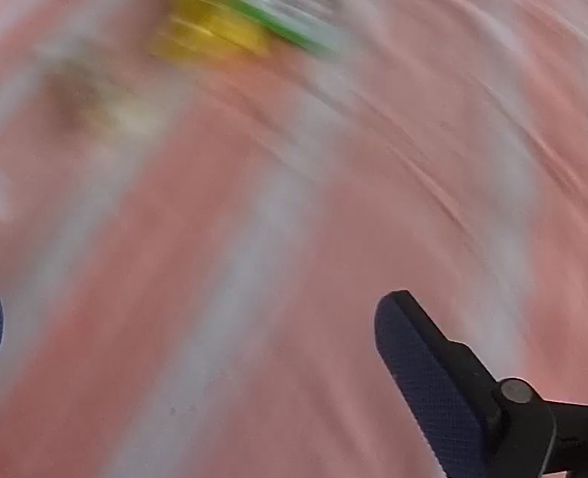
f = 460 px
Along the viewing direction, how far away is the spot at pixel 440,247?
about 7.7 in
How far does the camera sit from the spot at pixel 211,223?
about 7.8 in
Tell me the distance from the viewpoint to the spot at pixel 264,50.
about 10.2 in
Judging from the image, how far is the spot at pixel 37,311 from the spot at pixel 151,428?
about 2.9 in
